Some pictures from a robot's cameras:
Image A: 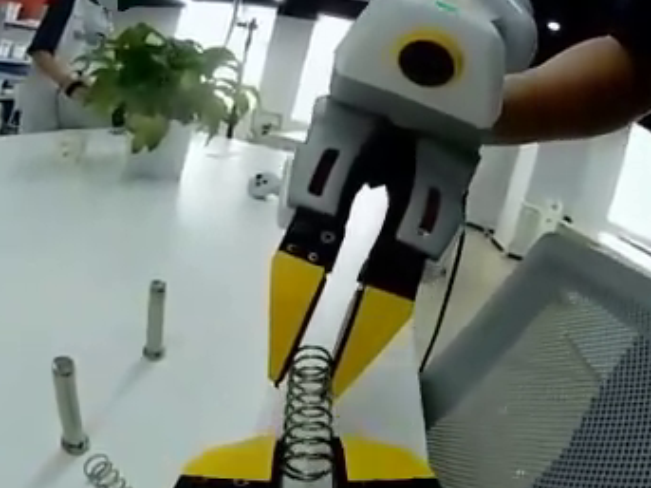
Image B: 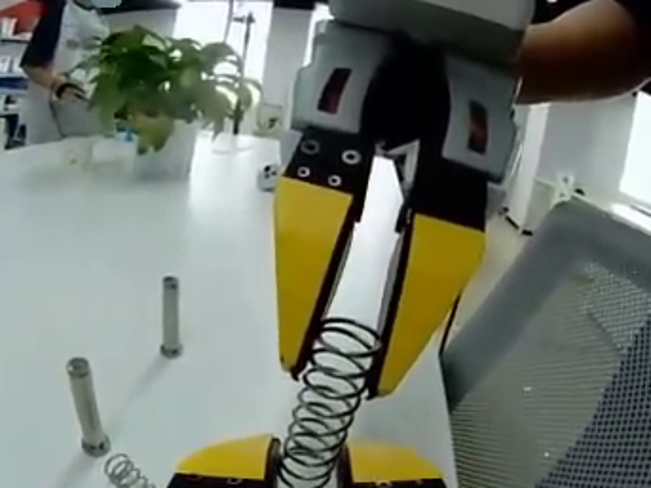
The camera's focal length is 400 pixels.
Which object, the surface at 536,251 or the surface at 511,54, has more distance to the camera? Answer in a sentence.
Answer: Of the surface at 536,251 and the surface at 511,54, the one farther from the camera is the surface at 536,251.
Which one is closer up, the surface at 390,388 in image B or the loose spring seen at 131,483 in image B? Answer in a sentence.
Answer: Checking the surface at 390,388 in image B against the loose spring seen at 131,483 in image B, the one with less depth is the surface at 390,388 in image B.
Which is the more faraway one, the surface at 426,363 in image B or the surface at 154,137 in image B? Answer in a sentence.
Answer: Of the surface at 426,363 in image B and the surface at 154,137 in image B, the one with the larger depth is the surface at 154,137 in image B.
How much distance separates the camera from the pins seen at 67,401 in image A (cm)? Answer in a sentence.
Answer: From the lens, the pins seen at 67,401 in image A is about 15.1 cm away.
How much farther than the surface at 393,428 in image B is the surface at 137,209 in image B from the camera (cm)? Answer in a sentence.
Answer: The range offset of the surface at 137,209 in image B beyond the surface at 393,428 in image B is 33.5 cm.
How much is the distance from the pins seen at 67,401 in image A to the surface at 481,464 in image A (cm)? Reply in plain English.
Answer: Straight-line distance, the pins seen at 67,401 in image A to the surface at 481,464 in image A: 25.2 cm.
